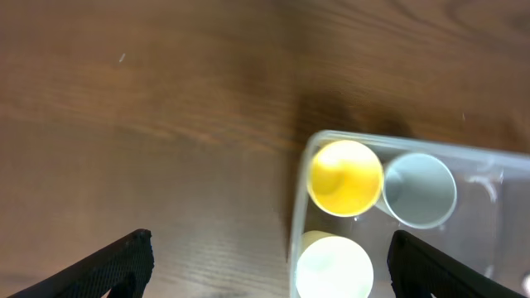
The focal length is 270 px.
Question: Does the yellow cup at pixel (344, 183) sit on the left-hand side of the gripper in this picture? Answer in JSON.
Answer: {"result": false}

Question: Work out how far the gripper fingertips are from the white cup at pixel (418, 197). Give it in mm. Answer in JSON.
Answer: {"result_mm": 291}

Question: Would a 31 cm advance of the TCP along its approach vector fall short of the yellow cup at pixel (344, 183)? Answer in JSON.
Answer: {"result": false}

